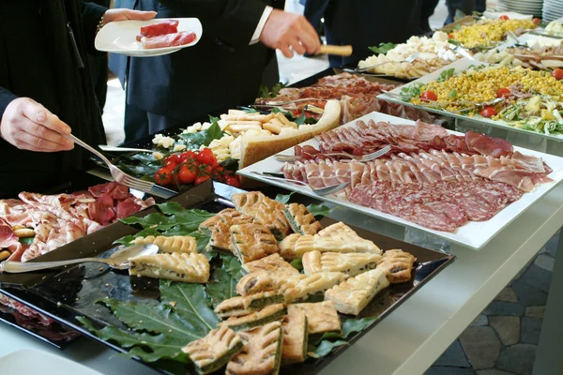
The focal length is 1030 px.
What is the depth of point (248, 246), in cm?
128.3
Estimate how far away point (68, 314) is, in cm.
119.2
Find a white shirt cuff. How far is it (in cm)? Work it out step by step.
Pixel: (261, 25)
Endpoints: (251, 44), (269, 7)
Apparent size = √((269 − 251)² + (44 − 7)²) = 41 px
Actual size ≈ 7.3 cm
Distance = focal length × actual size ÷ apparent size = 1030 × 7.3 ÷ 41 = 183.4 cm
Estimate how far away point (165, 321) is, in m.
1.188
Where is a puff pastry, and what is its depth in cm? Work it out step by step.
Pixel: (172, 266)
Endpoints: (129, 264), (208, 268)
Apparent size = √((208 − 129)² + (268 − 264)²) = 79 px
Actual size ≈ 9.7 cm
Distance = focal length × actual size ÷ apparent size = 1030 × 9.7 ÷ 79 = 126.5 cm
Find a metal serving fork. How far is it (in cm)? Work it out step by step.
Pixel: (346, 155)
Endpoints: (276, 158), (390, 150)
Apparent size = √((390 − 276)² + (158 − 150)²) = 114 px
Actual size ≈ 17.7 cm
Distance = focal length × actual size ÷ apparent size = 1030 × 17.7 ÷ 114 = 159.9 cm
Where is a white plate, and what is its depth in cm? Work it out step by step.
Pixel: (129, 33)
Endpoints: (95, 41), (203, 31)
Apparent size = √((203 − 95)² + (41 − 31)²) = 108 px
Actual size ≈ 17.7 cm
Distance = focal length × actual size ÷ apparent size = 1030 × 17.7 ÷ 108 = 168.8 cm
